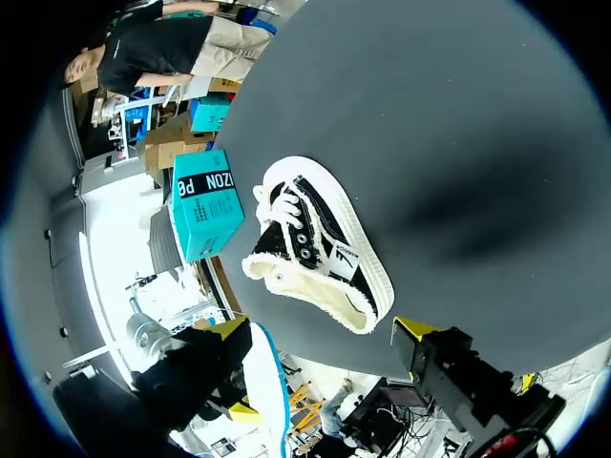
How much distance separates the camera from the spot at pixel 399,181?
About 7.8 inches from the camera.
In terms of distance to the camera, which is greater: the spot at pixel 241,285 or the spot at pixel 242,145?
The more distant is the spot at pixel 241,285.
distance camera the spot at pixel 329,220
Estimated at 9.0 inches.
